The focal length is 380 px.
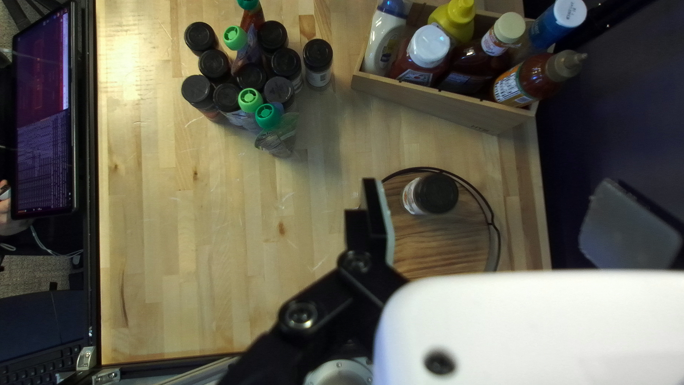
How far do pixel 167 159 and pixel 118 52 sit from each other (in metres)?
0.207

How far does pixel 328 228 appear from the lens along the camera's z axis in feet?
2.099

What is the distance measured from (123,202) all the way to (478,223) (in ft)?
1.957

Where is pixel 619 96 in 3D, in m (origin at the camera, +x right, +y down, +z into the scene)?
(0.515, -0.165, 0.682)

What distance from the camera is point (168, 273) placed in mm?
625

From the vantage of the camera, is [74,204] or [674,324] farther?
[74,204]

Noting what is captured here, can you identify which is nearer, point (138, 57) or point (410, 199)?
point (410, 199)

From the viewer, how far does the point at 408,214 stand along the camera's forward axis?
2.038 ft

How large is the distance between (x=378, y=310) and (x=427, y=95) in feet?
1.757

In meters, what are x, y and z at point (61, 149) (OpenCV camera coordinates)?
(-0.461, -0.064, 0.632)

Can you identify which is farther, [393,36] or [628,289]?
[393,36]

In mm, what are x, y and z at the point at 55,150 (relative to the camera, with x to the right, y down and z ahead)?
(-478, -62, 640)

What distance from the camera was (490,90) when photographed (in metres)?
0.562

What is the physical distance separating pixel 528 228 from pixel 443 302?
2.158ft

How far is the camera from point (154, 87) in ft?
2.129

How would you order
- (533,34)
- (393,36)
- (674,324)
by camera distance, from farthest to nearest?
(393,36) > (533,34) > (674,324)

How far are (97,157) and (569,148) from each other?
92.6 centimetres

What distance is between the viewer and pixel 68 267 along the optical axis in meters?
1.478

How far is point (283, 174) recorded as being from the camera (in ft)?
2.115

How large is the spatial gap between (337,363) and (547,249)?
40.6cm

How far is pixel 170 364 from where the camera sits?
602mm

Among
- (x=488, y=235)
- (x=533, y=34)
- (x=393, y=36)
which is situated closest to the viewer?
(x=533, y=34)

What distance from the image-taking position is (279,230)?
2.089 ft
